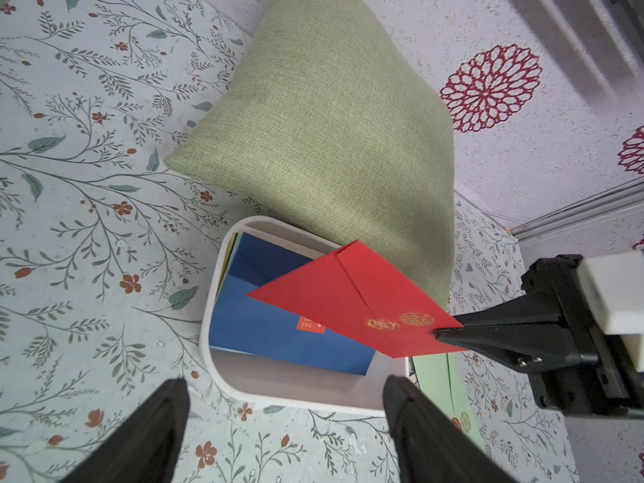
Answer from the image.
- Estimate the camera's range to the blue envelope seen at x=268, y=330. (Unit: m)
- Depth: 0.26 m.
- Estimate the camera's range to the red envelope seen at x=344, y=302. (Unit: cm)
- 20 cm, roughly.
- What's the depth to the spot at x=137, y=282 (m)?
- The depth is 0.25 m.
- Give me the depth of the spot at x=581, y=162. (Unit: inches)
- The camera is 26 in from the spot at x=581, y=162.
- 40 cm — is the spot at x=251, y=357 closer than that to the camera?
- yes
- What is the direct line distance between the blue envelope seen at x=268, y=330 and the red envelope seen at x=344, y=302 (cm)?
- The distance is about 11 cm.
